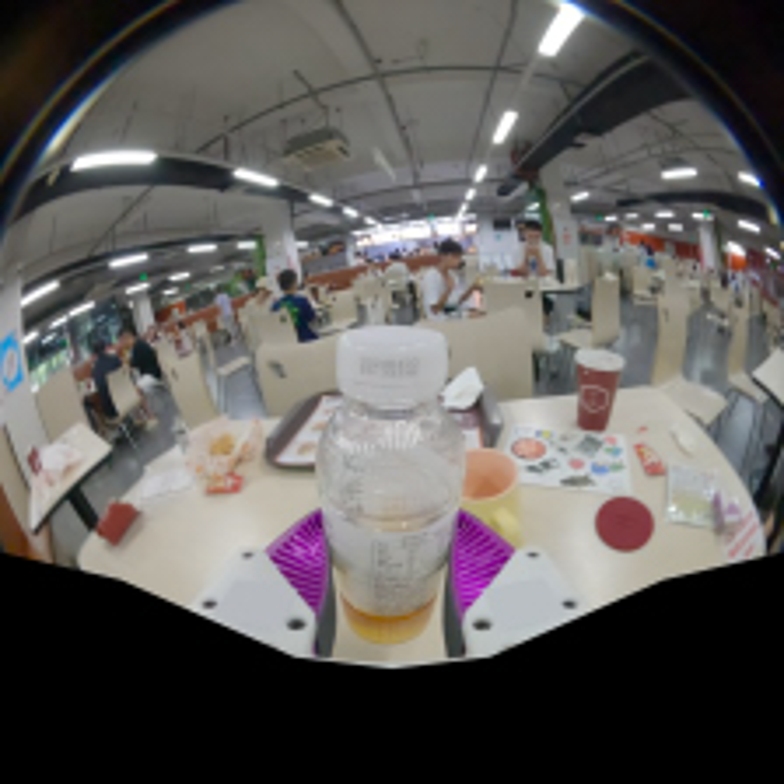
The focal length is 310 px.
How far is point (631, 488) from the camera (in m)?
0.30
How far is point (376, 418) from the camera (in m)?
0.09
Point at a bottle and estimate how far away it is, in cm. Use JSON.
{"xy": [390, 460], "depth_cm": 9.0}
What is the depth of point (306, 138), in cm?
301.8
